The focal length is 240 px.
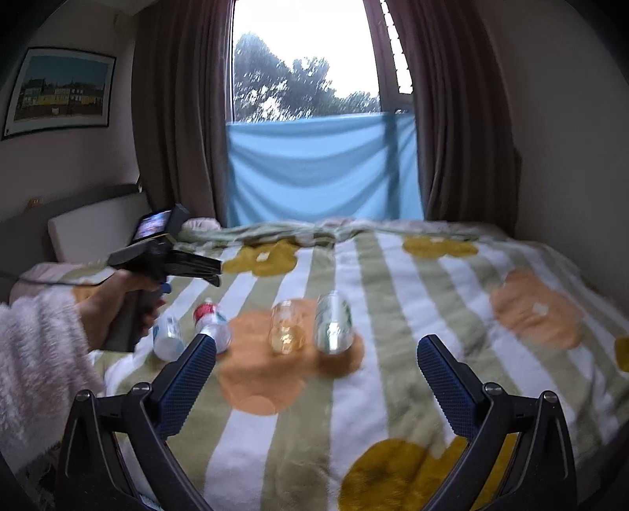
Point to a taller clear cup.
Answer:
[334,322]

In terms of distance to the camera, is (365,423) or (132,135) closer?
(365,423)

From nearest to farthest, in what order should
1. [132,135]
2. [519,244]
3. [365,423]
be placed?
1. [365,423]
2. [519,244]
3. [132,135]

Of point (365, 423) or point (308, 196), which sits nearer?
point (365, 423)

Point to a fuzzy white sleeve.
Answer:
[35,362]

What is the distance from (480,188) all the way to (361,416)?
1.257m

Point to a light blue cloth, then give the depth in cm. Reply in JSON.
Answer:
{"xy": [322, 169], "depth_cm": 120.1}

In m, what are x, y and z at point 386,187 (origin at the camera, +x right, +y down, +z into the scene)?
(0.385, -0.433, 1.212)

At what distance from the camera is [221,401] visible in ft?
0.942

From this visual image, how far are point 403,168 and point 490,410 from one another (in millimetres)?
1319

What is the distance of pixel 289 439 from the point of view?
0.776ft

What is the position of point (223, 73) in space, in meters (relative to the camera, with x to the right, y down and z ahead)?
(-0.465, -0.993, 0.870)

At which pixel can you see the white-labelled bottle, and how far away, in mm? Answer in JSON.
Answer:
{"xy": [168, 338], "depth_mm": 357}

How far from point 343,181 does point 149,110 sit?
121.3 cm

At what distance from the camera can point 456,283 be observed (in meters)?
0.506

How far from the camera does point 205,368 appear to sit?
0.317 feet

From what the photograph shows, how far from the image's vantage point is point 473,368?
296 mm

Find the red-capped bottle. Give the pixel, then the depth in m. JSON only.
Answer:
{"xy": [212, 322], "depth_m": 0.389}

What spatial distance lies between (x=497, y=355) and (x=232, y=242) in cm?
86.6

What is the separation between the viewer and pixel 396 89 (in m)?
0.993

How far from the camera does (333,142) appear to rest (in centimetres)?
114.7

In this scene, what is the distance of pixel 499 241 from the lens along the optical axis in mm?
700
